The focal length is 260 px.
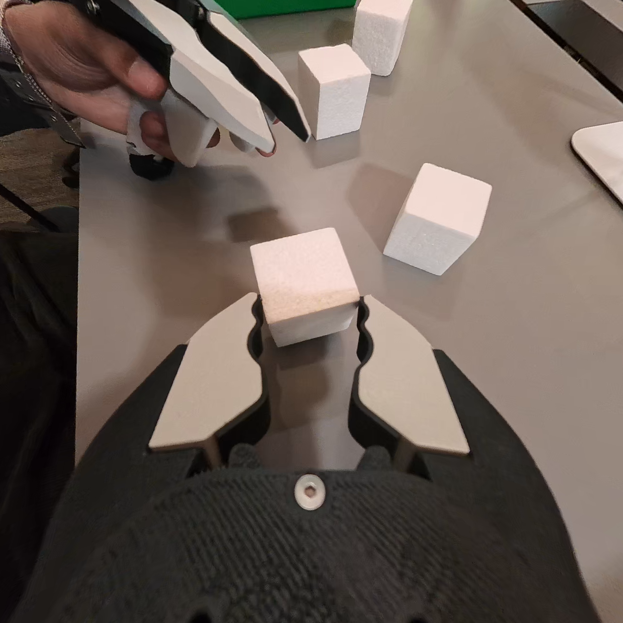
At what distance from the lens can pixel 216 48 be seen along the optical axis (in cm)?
16.1

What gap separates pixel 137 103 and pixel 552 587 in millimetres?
286

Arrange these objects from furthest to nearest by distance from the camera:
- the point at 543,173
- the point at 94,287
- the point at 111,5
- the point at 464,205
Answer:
the point at 543,173, the point at 94,287, the point at 464,205, the point at 111,5

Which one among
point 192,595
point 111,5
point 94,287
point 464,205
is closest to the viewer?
point 192,595

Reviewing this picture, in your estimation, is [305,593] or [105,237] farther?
[105,237]

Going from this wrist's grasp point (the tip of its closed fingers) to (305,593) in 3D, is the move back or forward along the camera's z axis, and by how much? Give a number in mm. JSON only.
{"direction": "back", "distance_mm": 107}

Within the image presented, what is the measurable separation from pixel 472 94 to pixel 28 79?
0.40 m

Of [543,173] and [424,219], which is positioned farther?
[543,173]

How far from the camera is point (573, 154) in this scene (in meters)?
0.27

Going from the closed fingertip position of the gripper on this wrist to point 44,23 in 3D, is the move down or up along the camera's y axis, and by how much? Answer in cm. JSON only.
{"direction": "up", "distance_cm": 15.5}

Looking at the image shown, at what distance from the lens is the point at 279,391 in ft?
0.56

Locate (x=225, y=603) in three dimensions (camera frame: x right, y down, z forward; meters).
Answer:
(-0.013, 0.042, 0.038)

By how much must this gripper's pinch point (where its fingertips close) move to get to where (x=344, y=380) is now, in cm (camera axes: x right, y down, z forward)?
(2.3, 5.4, 3.0)

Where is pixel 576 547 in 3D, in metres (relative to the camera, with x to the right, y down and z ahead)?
(0.149, 0.132, 0.147)

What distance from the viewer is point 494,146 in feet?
0.88

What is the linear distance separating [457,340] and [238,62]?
235 mm

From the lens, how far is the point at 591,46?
0.35m

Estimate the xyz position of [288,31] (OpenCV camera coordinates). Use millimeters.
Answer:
(-29, -351, 328)

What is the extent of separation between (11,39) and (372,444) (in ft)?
0.98

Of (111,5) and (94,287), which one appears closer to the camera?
(111,5)

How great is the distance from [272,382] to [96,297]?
143mm

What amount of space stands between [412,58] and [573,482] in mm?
444

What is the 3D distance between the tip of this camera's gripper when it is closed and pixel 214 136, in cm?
16.4

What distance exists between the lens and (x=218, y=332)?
9.9 cm

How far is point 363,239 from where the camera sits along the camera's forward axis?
0.717 ft

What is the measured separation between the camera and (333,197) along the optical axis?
0.767 ft

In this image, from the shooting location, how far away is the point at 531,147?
269 millimetres
